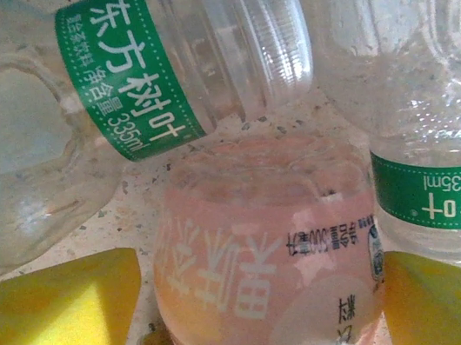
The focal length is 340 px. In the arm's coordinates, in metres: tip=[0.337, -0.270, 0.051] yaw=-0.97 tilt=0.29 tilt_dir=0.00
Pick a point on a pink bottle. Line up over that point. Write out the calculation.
Pink bottle: at (270, 231)
Where the gripper would land: (257, 268)
Offset right in the picture: about 0.001 m
Offset up in the picture: about 0.017 m
Picture right, in the arm's axes = (cos(yaw), sin(yaw)) = (cos(-0.97), sin(-0.97)) = (0.565, -0.825)
Picture up, in the arm's axes = (-sin(yaw), cos(yaw)) = (0.825, 0.565)
Move = offset right * picture right + offset up * picture up = 0.001 * (0.565, -0.825) + 0.017 * (0.825, 0.565) = (0.015, 0.009) m
Goal = tip + move = (0.337, -0.270) + (0.015, 0.009) = (0.352, -0.261) m
Distance to move = sqrt(0.015^2 + 0.009^2) = 0.017 m
Lined up already (within 0.02 m)? 0.017 < 0.02, so yes
